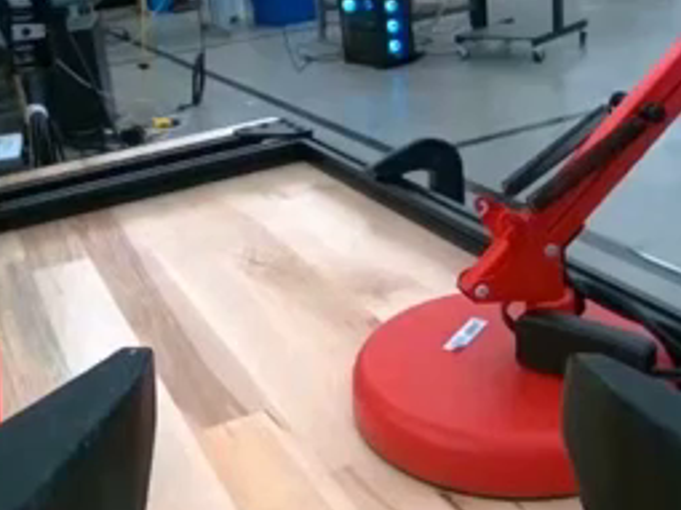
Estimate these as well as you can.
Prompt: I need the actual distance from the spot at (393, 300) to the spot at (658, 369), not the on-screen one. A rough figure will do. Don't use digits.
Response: Twenty centimetres.

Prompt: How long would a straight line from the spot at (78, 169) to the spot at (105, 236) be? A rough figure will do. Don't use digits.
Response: Fifteen centimetres.

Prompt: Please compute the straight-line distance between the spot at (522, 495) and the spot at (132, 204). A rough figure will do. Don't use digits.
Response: Forty-nine centimetres.

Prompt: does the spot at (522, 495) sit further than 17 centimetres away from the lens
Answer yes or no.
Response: Yes.

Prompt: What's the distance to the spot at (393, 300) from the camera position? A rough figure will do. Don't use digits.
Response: Fifty-four centimetres.

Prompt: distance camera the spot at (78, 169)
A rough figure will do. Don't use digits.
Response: Eighty-one centimetres.

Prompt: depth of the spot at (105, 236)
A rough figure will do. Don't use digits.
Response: Sixty-nine centimetres.

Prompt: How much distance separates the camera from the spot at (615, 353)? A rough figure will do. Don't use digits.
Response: Thirty-seven centimetres.

